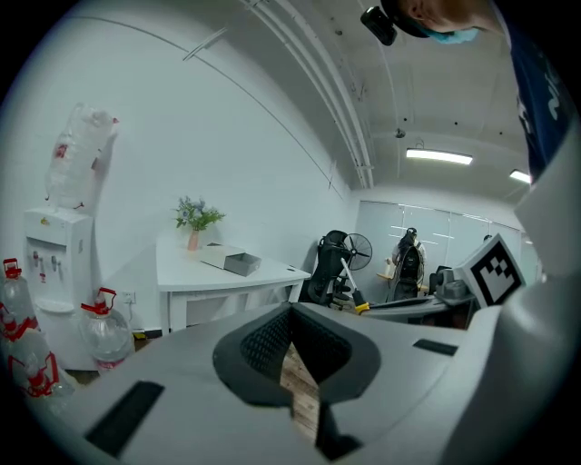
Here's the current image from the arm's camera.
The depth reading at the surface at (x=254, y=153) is 1.132 metres.
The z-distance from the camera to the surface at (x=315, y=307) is 0.097 metres.
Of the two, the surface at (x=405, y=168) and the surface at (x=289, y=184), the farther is the surface at (x=405, y=168).
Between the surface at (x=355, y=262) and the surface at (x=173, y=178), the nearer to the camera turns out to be the surface at (x=173, y=178).
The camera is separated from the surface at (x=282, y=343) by 0.083 metres.
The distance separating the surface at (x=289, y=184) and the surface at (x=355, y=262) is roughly 2.290 metres.
